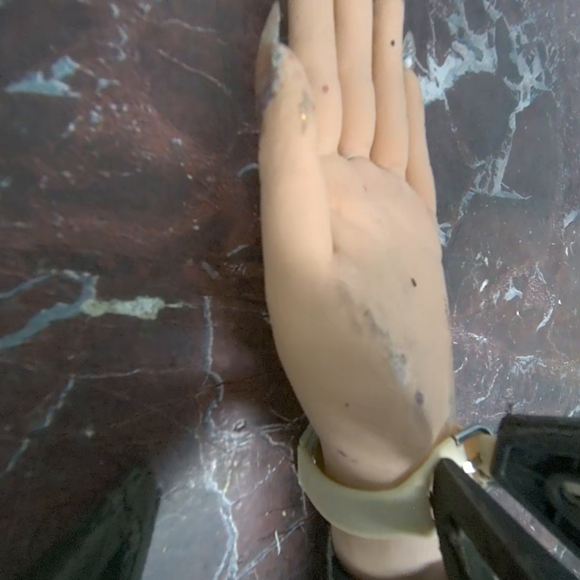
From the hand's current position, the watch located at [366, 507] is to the right.
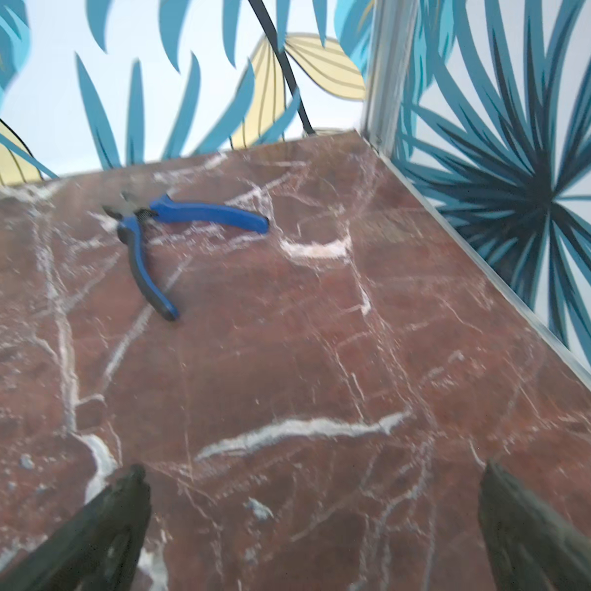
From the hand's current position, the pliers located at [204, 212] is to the left.
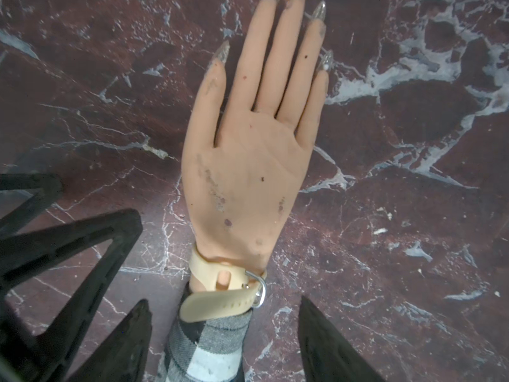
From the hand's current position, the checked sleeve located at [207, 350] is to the left.
